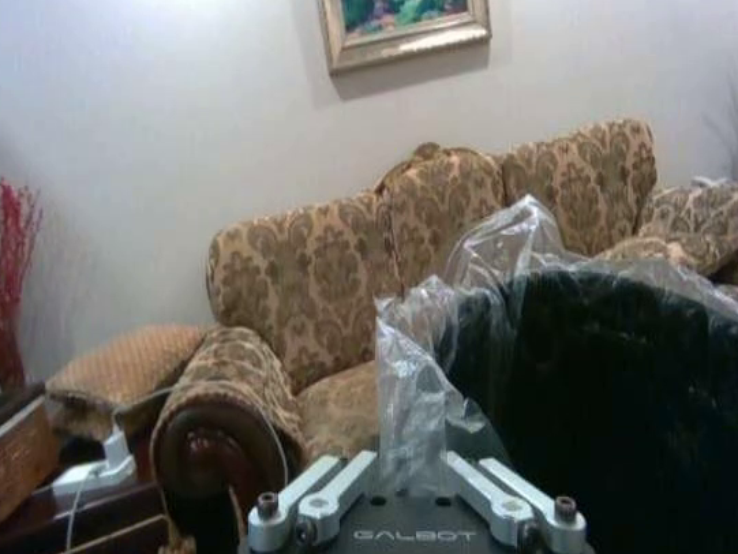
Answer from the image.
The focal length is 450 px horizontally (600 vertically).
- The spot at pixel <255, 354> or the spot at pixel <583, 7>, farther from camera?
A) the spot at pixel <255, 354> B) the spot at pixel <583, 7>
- B
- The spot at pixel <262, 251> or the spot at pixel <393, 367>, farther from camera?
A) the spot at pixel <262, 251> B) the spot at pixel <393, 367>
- A
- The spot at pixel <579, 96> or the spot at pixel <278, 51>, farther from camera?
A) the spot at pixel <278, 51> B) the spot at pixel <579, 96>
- B
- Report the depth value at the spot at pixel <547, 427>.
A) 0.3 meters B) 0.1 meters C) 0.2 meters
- A
